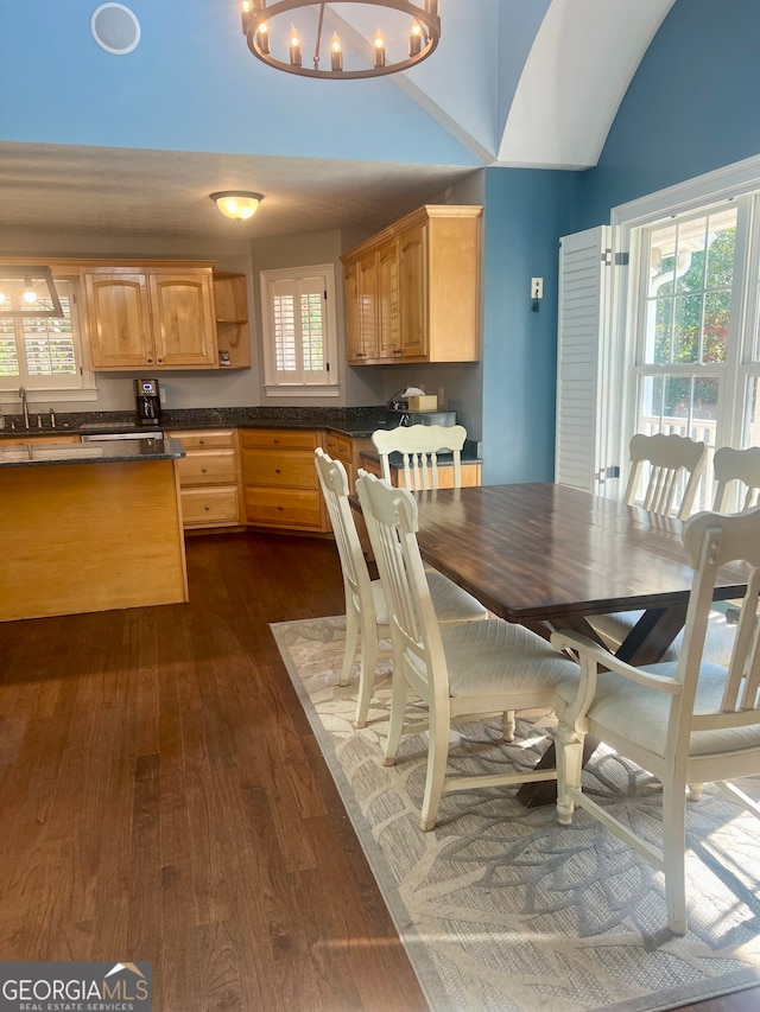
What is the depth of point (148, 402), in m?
5.941
